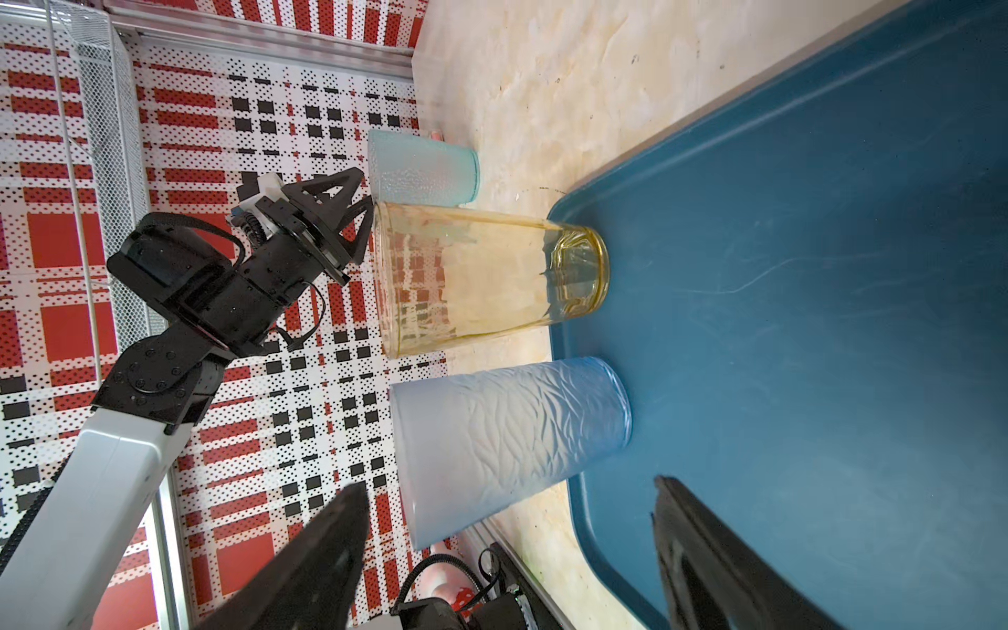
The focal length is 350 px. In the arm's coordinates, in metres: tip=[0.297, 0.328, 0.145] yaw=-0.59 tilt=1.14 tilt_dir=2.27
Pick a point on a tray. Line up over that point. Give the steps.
Tray: pixel (799, 324)
Spot straight below the gripper: (785, 411)
Offset right in the picture ≈ 0.000 m
Offset up in the picture ≈ 0.036 m
Picture right, in the arm's axes = (cos(yaw), sin(yaw)) = (cos(-0.59), sin(-0.59)) = (0.831, -0.556)
Picture up, in the arm's axes = (-sin(yaw), cos(yaw)) = (0.556, 0.831)
Move = offset right × picture right + offset up × picture up = 0.000 × (0.831, -0.556) + 0.036 × (0.556, 0.831) = (0.020, 0.030) m
New position = tip + move = (0.297, 0.328) + (0.020, 0.030) = (0.317, 0.358) m
Length of the move = √(0.020² + 0.030²) = 0.036 m
Lined up before the move (within 0.02 m)? 0.036 ≥ 0.02, so no
